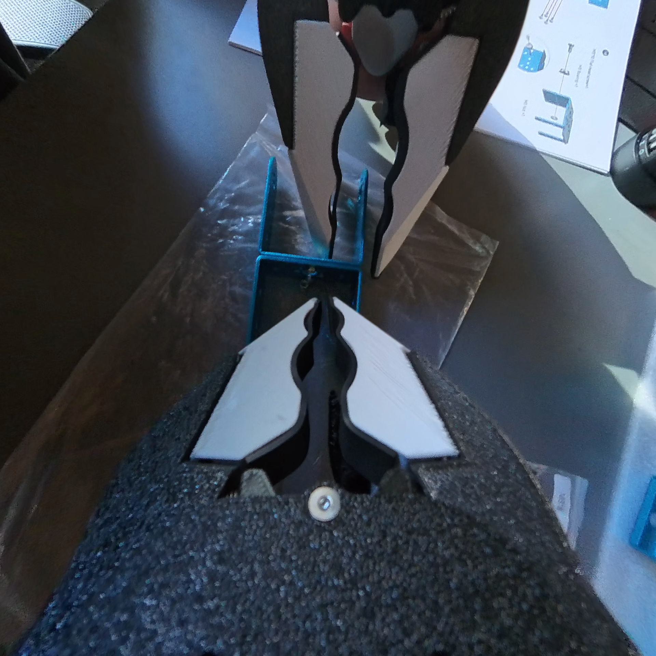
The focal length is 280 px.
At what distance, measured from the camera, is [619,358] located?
0.18 m

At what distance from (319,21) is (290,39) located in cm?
1.2

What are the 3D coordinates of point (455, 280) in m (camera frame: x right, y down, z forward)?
(0.083, -0.031, 0.179)

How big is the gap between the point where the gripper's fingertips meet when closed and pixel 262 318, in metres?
0.04

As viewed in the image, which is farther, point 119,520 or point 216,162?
point 216,162

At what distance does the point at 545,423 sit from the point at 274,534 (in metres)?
0.19

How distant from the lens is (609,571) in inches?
6.13

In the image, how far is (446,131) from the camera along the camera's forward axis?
0.385 feet

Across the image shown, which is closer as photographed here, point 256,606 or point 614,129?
point 256,606

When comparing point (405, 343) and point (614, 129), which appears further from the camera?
point (614, 129)

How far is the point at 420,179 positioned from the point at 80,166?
20.0 cm

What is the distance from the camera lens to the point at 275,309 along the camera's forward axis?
165 mm

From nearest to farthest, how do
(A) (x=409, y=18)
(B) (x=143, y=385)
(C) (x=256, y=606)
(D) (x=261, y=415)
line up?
(C) (x=256, y=606) → (D) (x=261, y=415) → (A) (x=409, y=18) → (B) (x=143, y=385)

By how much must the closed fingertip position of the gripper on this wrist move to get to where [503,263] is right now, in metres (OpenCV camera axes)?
(0.118, -0.028, 0.032)

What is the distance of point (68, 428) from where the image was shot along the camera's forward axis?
14.4cm

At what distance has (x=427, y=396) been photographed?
7.9cm

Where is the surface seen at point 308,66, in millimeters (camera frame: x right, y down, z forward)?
(-8, -104, 109)

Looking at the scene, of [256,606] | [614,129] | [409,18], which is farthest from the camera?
[614,129]

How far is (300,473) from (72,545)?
11.6 cm

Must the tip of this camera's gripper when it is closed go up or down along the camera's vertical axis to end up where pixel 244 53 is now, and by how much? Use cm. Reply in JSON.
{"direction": "up", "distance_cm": 17.6}

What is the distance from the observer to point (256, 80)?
18.9 centimetres

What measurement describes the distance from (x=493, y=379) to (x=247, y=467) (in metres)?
0.16

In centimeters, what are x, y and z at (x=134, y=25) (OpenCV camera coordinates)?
(-13.1, -20.6, 18.7)

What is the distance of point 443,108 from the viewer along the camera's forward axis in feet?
0.37

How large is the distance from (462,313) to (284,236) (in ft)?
0.40

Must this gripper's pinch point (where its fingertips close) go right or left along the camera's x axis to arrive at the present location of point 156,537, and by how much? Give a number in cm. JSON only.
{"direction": "left", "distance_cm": 2.9}

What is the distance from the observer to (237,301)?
164mm
